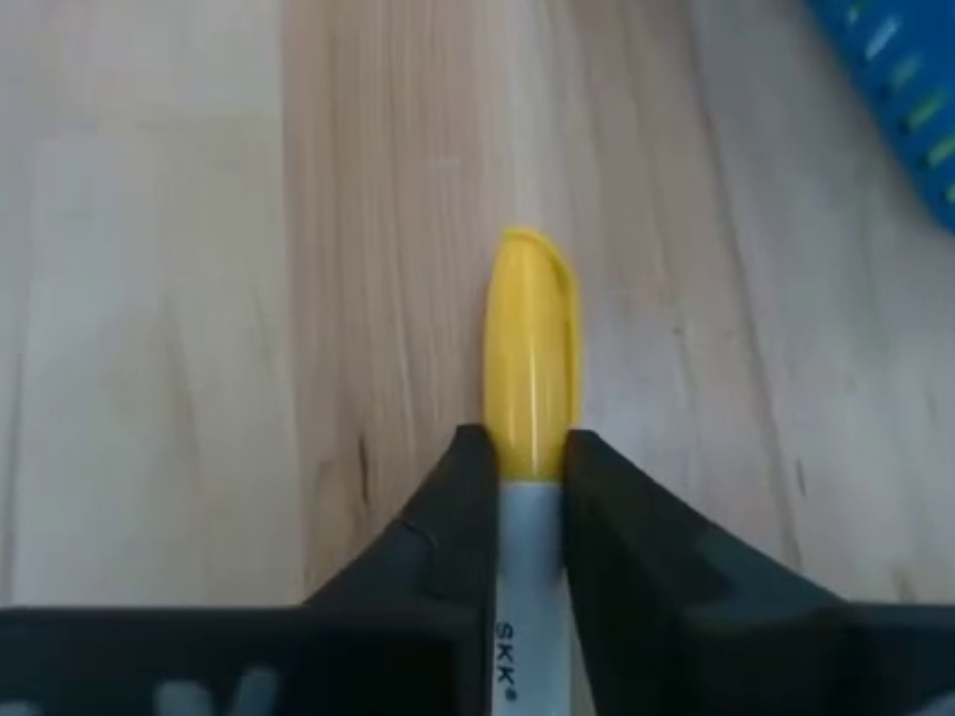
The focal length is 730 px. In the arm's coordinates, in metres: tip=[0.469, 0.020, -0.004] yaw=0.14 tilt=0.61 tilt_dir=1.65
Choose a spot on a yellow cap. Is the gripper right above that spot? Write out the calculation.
Yellow cap: at (528, 350)
Where the gripper would land: (527, 457)
Error right in the picture ≈ -0.001 m
Error up in the picture ≈ 0.015 m
Picture right, in the arm's axes = (cos(yaw), sin(yaw)) = (cos(0.14), sin(0.14)) = (0.990, 0.140)
Picture up, in the arm's axes = (-sin(yaw), cos(yaw)) = (-0.140, 0.990)
Move = error right × picture right + error up × picture up = -0.001 × (0.990, 0.140) + 0.015 × (-0.140, 0.990) = (-0.003, 0.015) m
Target = tip + move = (0.469, 0.020) + (-0.003, 0.015) = (0.466, 0.035) m
Length of the move = √((-0.003)² + 0.015²) = 0.015 m
Lined up (within 0.02 m)? 0.015 < 0.02, so yes
